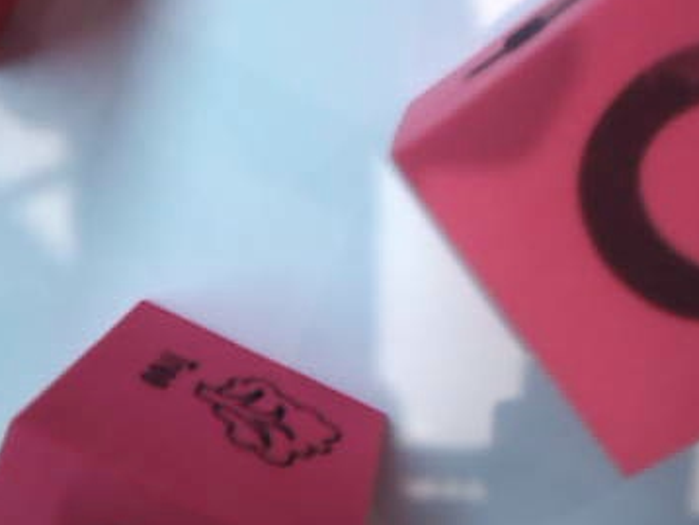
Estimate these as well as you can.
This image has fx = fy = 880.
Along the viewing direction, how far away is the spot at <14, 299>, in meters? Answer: 0.167 meters.
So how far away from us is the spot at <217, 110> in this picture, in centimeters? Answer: 15.1 centimeters.
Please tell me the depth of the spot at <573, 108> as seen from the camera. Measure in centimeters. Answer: 9.5 centimeters.
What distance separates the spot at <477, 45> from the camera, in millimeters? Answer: 143 millimeters.
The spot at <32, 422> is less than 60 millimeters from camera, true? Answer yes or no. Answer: No.
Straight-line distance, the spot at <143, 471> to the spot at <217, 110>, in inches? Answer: 2.5 inches.
